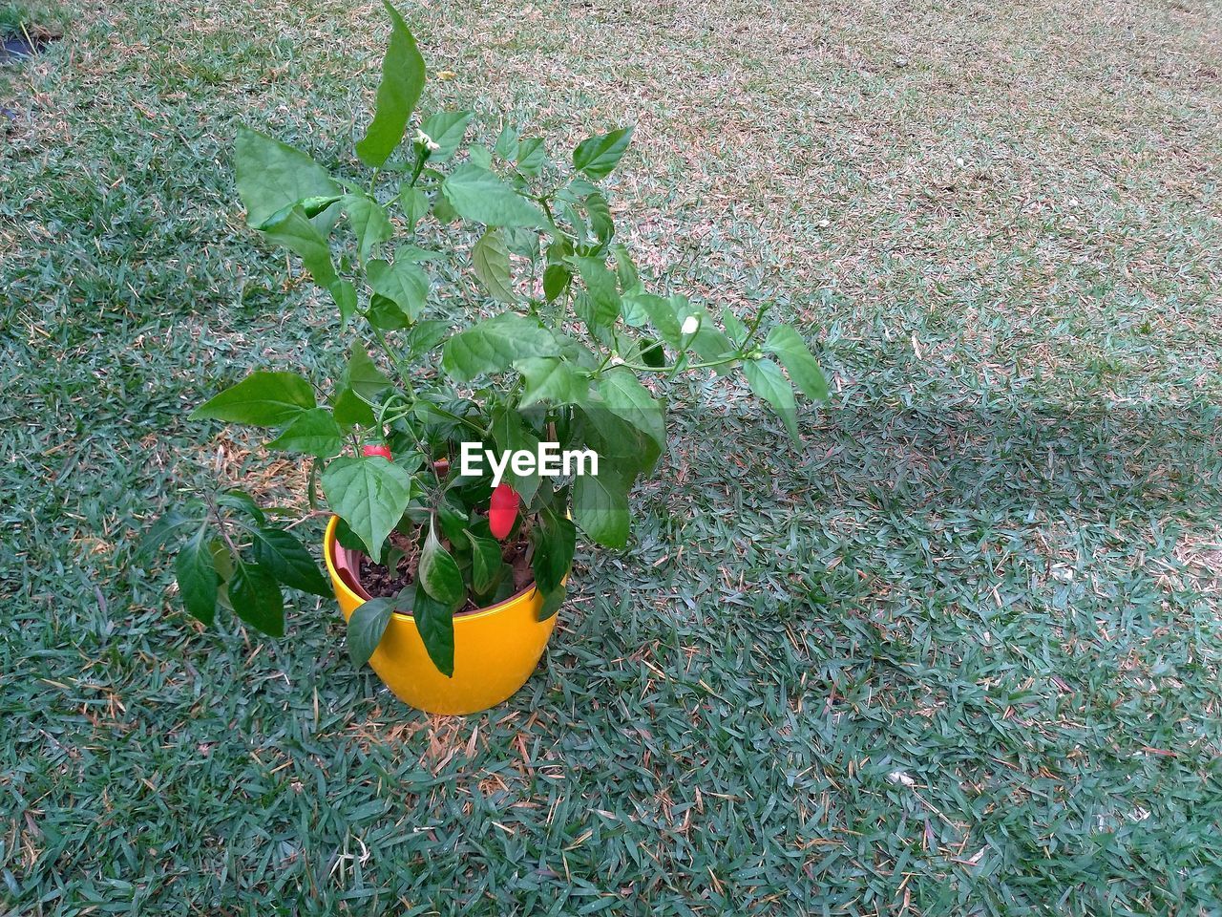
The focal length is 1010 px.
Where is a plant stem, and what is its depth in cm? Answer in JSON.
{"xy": [680, 365], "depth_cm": 61.6}
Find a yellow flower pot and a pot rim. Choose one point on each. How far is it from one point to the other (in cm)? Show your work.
Yellow flower pot: pixel (476, 650), depth ≈ 78.8 cm
Pot rim: pixel (409, 618), depth ≈ 75.2 cm
Difference across the image ≈ 5.6 cm
Depth difference = 78.8 - 75.2 = 3.6 cm
Straight-line distance = √(difference across the image² + depth difference²) = √(5.6² + 3.6²) = 6.7 cm
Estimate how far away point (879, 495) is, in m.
1.119
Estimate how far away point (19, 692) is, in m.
0.850
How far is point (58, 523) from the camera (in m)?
0.970
